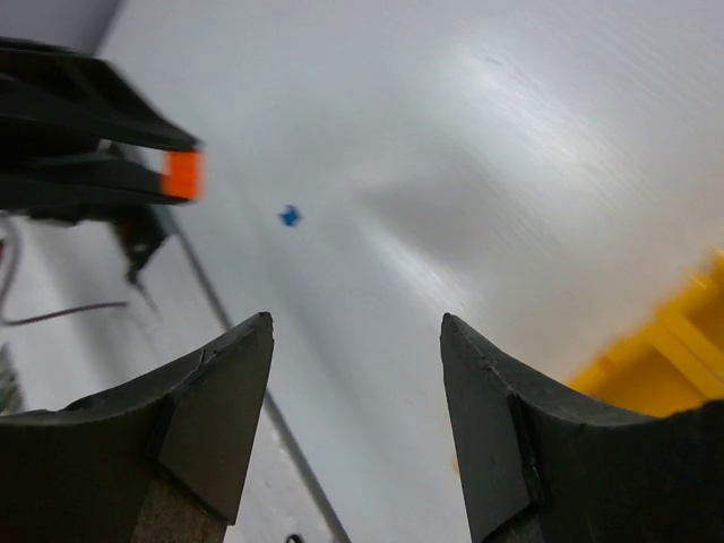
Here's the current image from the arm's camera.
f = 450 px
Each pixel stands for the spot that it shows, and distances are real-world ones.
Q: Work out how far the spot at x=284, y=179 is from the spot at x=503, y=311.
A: ~265 mm
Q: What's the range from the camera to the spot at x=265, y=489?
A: ~469 mm
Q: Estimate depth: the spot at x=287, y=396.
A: ~462 mm
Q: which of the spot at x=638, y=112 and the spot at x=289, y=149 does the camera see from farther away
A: The spot at x=289, y=149
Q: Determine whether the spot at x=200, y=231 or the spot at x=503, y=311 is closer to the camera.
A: The spot at x=503, y=311
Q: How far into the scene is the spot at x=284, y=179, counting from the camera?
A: ~471 mm
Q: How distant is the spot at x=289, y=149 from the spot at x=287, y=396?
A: ~259 mm
